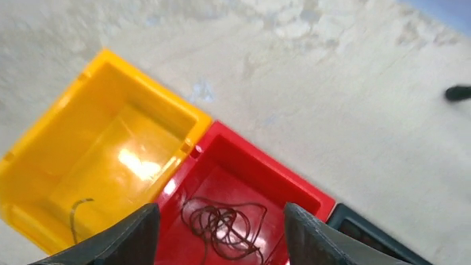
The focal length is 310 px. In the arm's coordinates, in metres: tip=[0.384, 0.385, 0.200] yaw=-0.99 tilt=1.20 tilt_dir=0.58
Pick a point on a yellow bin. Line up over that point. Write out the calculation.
Yellow bin: at (112, 140)
Where the gripper would land: (220, 244)
Gap right in the picture ~ -0.118 m
Gap up in the picture ~ 0.107 m
Picture right, in the arm's axes = (cos(yaw), sin(yaw)) = (cos(-0.99), sin(-0.99)) = (0.549, -0.836)
Picture up, in the arm's axes = (-sin(yaw), cos(yaw)) = (0.836, 0.549)
Move = gap right * picture right + gap up * picture up = -0.118 * (0.549, -0.836) + 0.107 * (0.836, 0.549) = (0.025, 0.157) m
Goal = tip + move = (0.384, 0.385) + (0.025, 0.157) = (0.409, 0.542) m
Length of the move = sqrt(0.025**2 + 0.157**2) = 0.159 m
Lined up before moving (within 0.02 m)? 0.159 >= 0.02, so no
